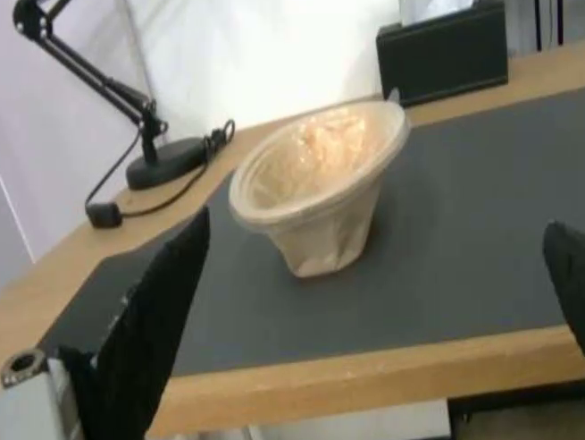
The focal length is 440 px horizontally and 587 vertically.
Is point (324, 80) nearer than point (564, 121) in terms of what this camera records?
No

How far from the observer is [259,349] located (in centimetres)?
32.1

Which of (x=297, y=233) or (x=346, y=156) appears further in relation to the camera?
(x=346, y=156)

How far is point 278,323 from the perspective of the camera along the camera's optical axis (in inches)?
13.25

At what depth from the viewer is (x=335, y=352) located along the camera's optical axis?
0.953 feet

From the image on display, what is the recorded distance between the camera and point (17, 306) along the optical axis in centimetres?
52.0

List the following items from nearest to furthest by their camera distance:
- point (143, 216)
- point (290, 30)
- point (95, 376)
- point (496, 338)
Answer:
point (95, 376)
point (496, 338)
point (143, 216)
point (290, 30)

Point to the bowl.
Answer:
[322,183]

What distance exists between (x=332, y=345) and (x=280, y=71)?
655 millimetres

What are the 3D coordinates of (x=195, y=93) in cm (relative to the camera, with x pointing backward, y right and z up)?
(-94.0, -19.8, 19.6)

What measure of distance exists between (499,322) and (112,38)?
2.887ft

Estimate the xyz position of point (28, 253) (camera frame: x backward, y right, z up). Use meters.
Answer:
(-1.077, -0.607, -0.060)

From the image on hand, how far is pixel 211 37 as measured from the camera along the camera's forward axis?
901 millimetres

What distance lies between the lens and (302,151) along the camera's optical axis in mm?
453

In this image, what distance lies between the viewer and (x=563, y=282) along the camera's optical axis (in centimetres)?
10.6

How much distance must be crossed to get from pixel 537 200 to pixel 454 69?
1.154 ft

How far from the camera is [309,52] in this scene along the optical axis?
2.823 ft

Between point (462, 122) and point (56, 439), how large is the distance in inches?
22.51
